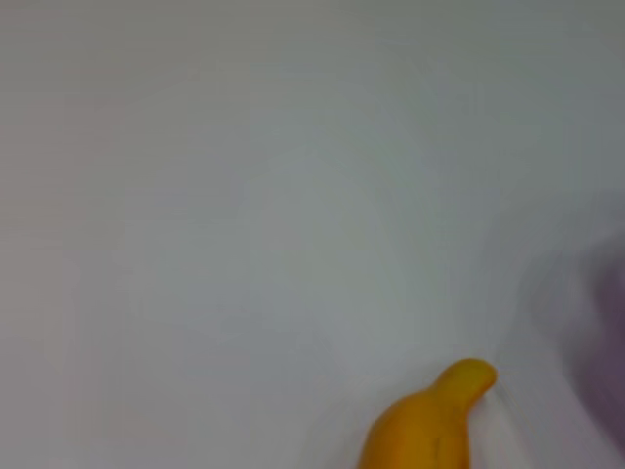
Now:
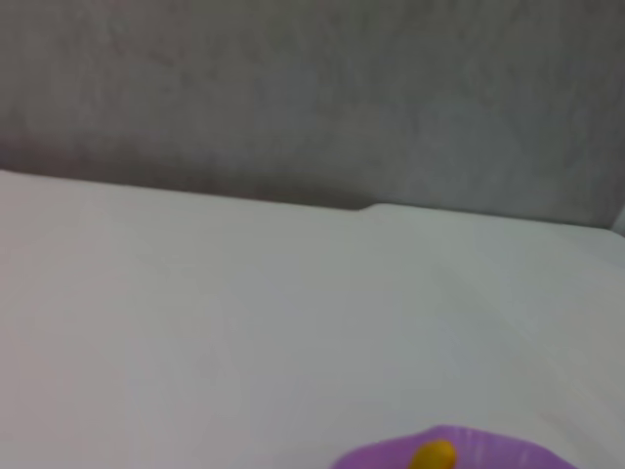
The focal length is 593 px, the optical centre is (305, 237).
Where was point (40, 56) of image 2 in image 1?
out of view
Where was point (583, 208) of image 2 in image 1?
out of view
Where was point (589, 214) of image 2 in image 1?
out of view
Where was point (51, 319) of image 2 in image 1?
[342, 113]
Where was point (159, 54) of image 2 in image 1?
out of view
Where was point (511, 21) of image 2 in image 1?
out of view
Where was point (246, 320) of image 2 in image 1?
[511, 104]
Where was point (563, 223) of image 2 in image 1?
out of view
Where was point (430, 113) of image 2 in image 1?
out of view
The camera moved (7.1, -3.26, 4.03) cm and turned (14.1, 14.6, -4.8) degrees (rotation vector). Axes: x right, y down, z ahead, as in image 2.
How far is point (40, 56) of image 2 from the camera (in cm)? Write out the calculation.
Match in image 1: out of view, so can't triangulate
Depth by eye ≈ 44.6 cm
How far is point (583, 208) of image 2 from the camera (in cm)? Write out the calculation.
Match in image 1: out of view, so can't triangulate
Depth by eye ≈ 81.0 cm
